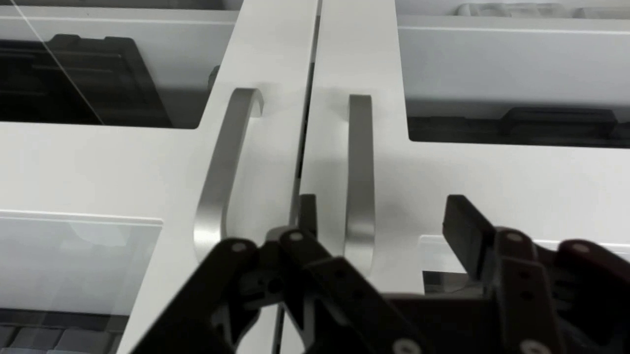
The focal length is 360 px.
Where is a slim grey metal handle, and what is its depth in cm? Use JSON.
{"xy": [361, 177], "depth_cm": 17.5}
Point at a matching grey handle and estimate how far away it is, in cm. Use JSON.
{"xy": [222, 172], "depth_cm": 17.9}
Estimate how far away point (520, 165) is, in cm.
20.4
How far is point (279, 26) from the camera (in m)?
0.287
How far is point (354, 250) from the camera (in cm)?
16.0
